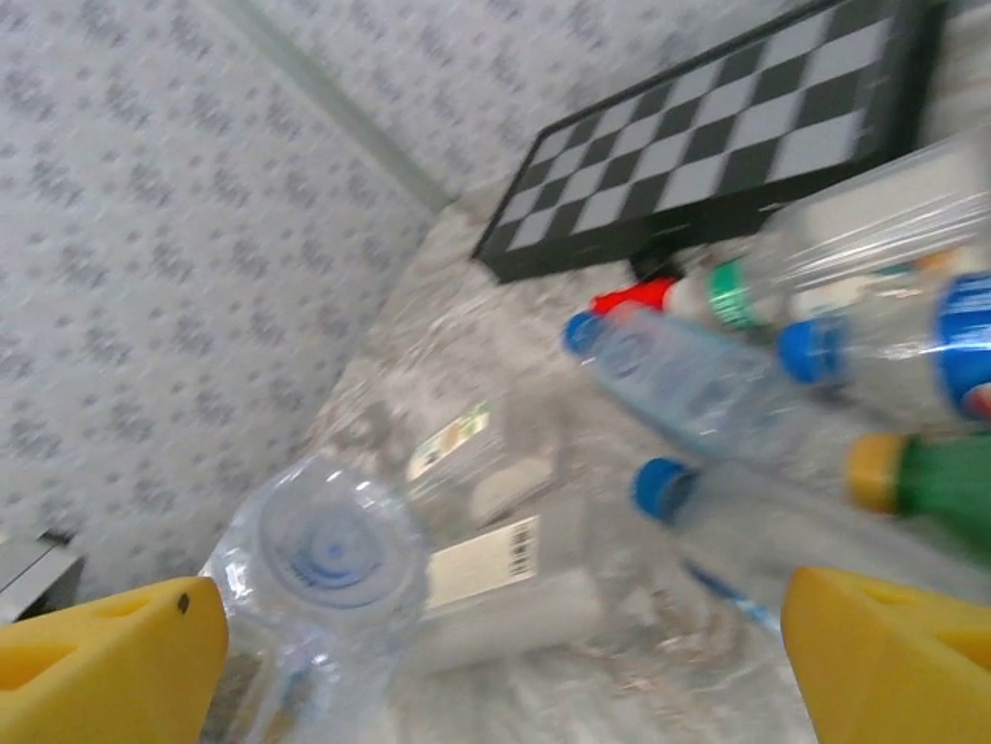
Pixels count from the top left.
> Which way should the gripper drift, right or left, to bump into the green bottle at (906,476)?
right
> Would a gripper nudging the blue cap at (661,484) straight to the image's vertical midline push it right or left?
left
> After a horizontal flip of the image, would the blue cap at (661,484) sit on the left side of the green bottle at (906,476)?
no
